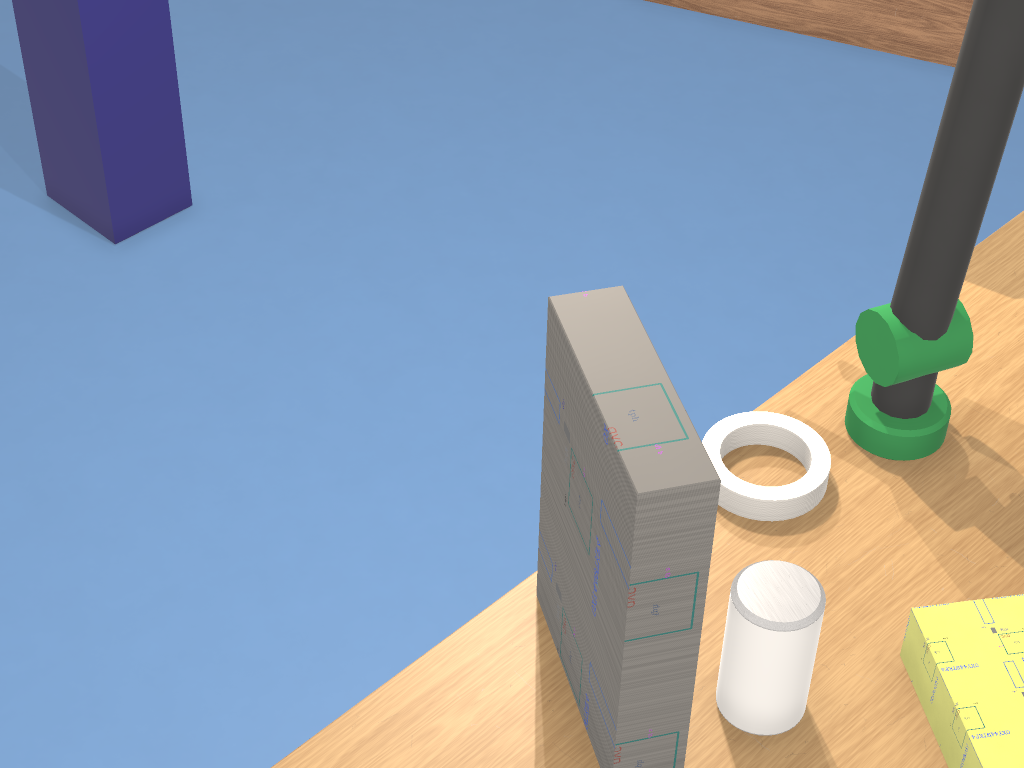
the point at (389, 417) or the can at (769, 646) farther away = The point at (389, 417).
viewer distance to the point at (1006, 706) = 1.3m.
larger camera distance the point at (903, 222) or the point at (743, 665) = The point at (903, 222).
